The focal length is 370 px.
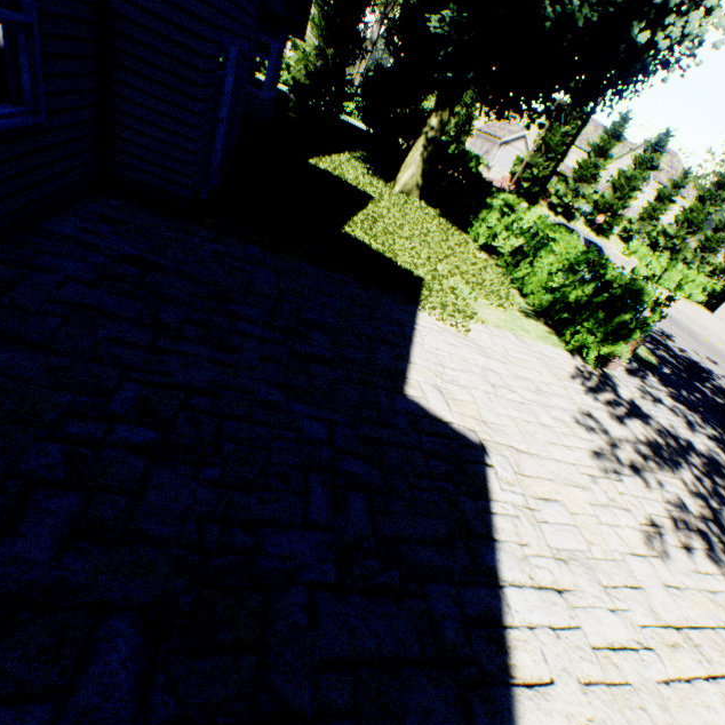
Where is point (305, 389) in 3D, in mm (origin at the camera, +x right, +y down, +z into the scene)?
(-574, 273, 3716)

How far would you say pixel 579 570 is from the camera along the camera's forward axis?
10.9 feet

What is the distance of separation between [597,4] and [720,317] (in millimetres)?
29857

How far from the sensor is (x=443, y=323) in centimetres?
637

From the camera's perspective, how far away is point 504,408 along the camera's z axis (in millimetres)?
4982

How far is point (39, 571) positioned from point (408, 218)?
11358 millimetres

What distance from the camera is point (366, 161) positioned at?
17.0m

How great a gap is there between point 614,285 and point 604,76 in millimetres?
8237

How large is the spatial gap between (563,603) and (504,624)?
70 cm

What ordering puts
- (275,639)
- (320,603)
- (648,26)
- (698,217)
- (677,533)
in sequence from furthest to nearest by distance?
(698,217)
(648,26)
(677,533)
(320,603)
(275,639)

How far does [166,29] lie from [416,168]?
35.8ft

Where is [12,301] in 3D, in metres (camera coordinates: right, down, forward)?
(-2.98, -0.52, 3.11)

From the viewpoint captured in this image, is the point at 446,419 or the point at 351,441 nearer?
the point at 351,441

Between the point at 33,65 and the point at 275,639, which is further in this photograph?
the point at 33,65

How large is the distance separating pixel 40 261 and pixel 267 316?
223 cm

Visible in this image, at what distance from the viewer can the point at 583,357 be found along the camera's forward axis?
8.01 metres

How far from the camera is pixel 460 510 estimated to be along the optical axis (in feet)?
10.8

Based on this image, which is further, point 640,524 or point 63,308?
point 640,524

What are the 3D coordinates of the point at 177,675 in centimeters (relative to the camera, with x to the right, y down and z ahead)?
(-90, 153, 179)

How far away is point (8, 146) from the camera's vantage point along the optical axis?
3.45 metres

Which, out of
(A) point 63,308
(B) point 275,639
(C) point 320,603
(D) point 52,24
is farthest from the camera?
(D) point 52,24

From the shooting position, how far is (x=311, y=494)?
283 centimetres

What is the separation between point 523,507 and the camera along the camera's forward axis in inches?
144
